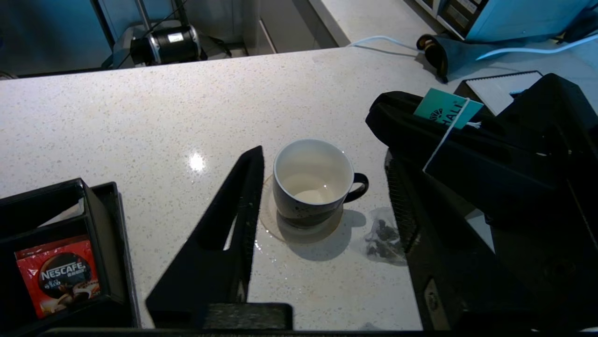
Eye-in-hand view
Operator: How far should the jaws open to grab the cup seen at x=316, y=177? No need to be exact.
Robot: roughly 10 centimetres
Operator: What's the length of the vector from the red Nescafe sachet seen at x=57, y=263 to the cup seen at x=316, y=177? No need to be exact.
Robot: About 28 centimetres, straight-line.
